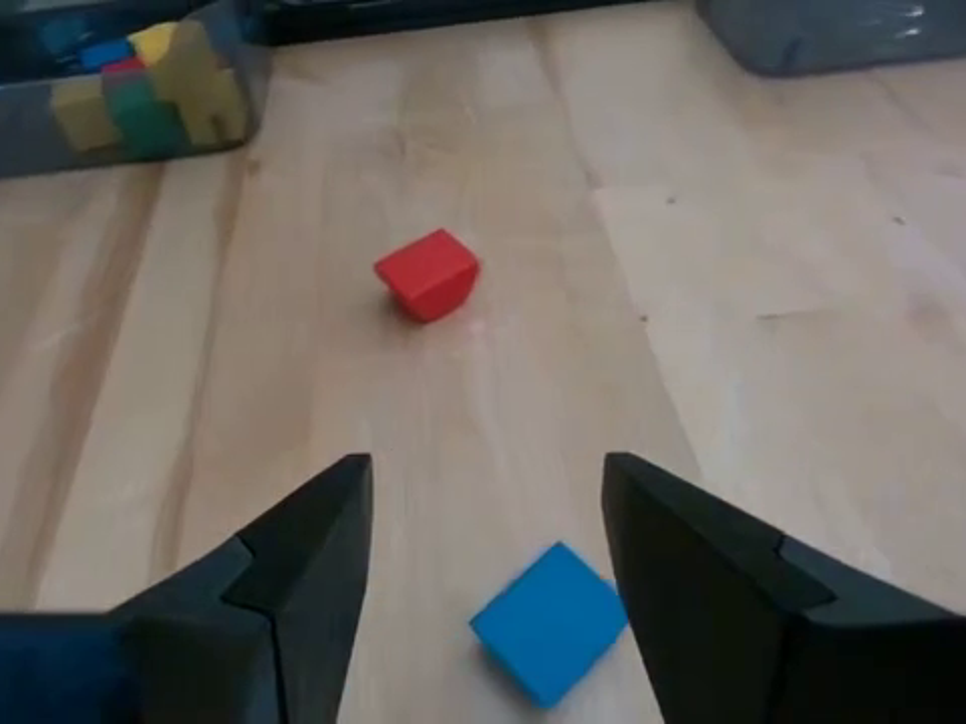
How much is the width of the blue block at (550, 624)? Give it in millimeters. Leave out the unit.
37
Which is farther away in this picture, the blue block at (550, 624) or the red block at (429, 270)?
red block
